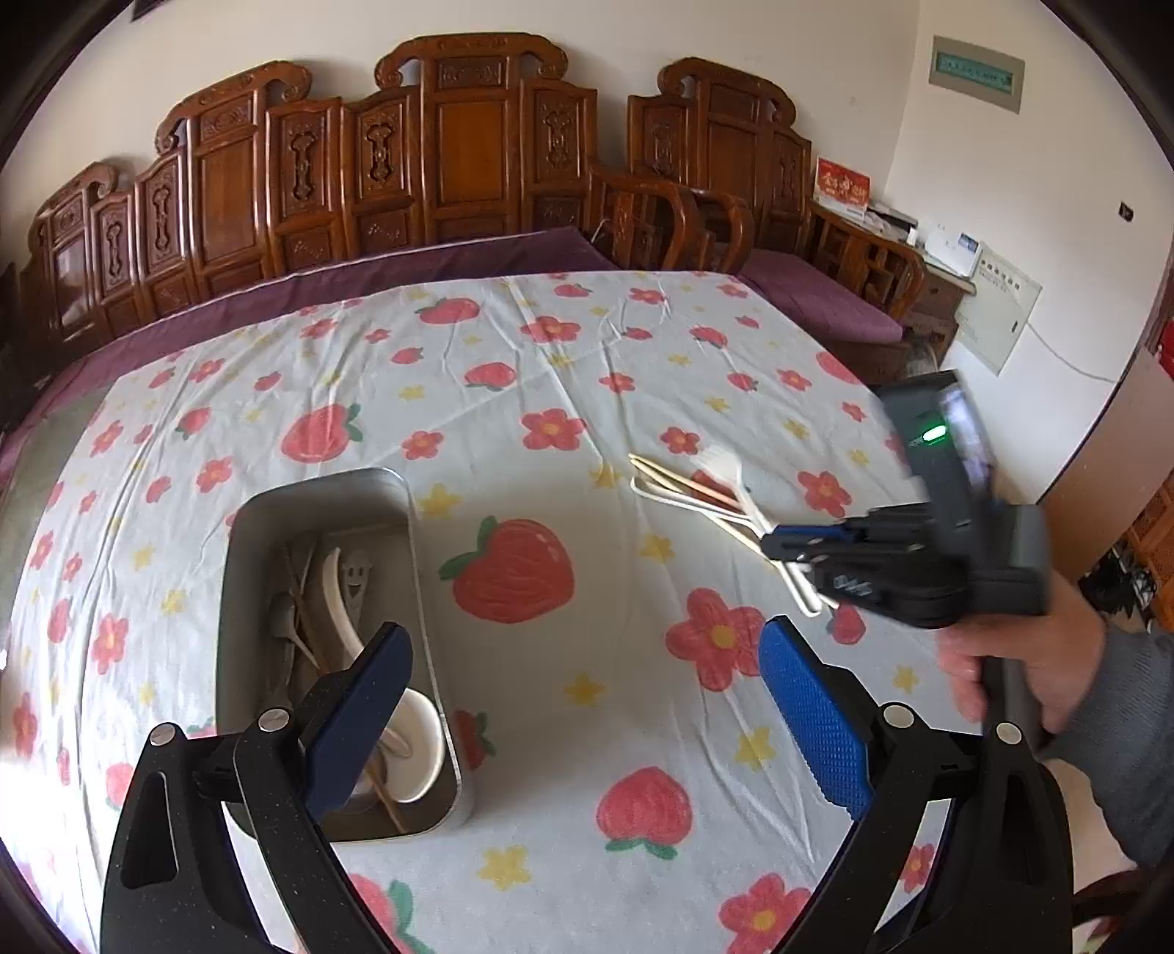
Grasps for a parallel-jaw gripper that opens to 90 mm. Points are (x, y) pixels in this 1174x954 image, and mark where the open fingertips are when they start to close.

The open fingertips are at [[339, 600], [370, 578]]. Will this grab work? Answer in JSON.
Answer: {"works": false, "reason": "too_narrow"}

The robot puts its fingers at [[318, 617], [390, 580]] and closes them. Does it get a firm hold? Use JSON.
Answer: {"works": true}

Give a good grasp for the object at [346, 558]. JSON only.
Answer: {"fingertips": [[317, 610], [391, 580]]}

